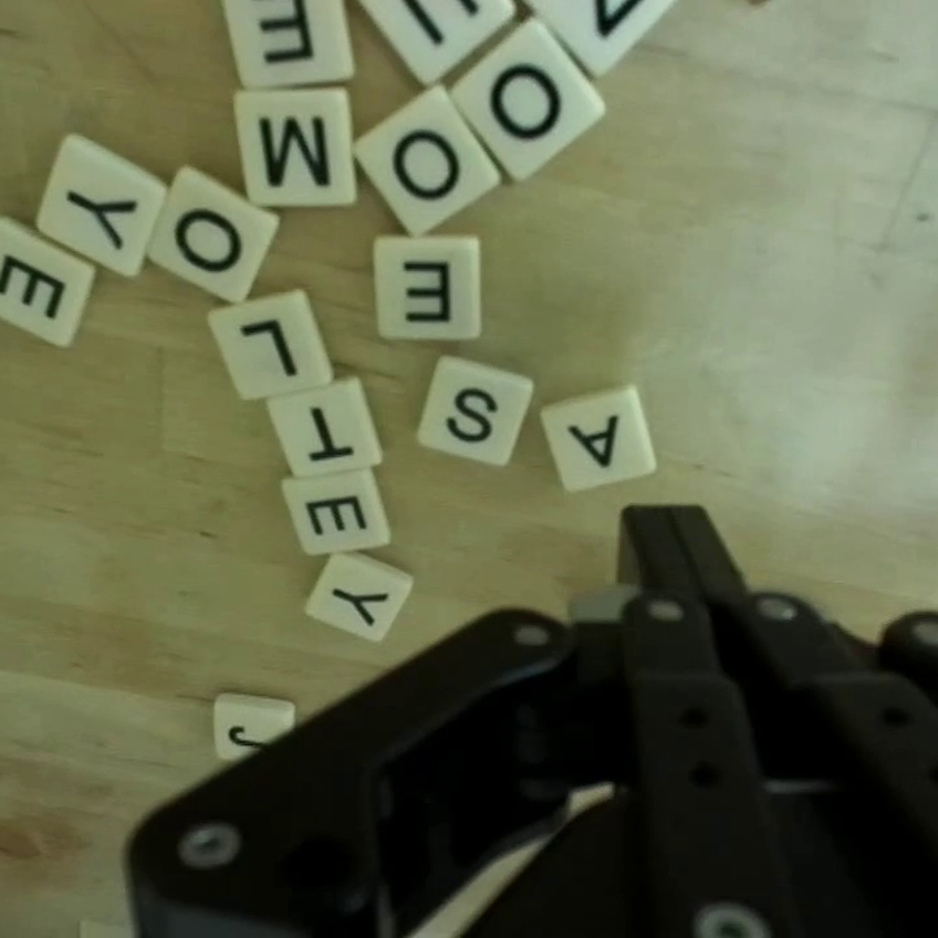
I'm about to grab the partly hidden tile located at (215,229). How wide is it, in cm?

1.9 centimeters

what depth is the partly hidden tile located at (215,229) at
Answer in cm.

16.8 centimeters

